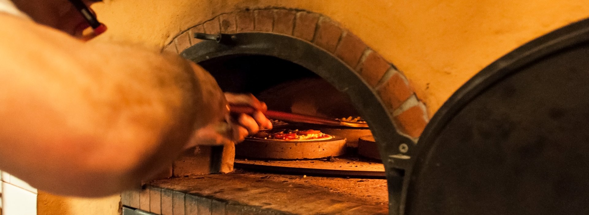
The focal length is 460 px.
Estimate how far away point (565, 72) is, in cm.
72.8
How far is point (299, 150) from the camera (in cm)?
144.0
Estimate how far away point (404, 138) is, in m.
0.886
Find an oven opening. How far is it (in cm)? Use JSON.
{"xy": [302, 154], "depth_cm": 144.8}
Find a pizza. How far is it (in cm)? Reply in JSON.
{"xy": [291, 135], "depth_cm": 148.4}
